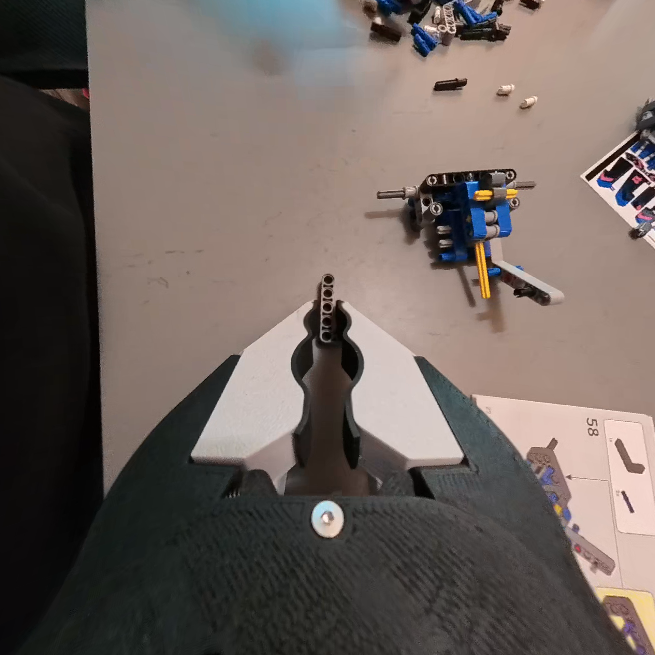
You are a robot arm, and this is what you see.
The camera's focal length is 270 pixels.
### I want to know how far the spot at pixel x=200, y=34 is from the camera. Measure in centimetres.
19.5 cm

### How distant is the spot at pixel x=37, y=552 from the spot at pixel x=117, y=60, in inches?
11.1 in

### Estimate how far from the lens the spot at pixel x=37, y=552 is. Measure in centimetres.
12.1 cm

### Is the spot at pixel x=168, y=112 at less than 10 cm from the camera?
no

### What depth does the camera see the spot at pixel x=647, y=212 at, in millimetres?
197 mm

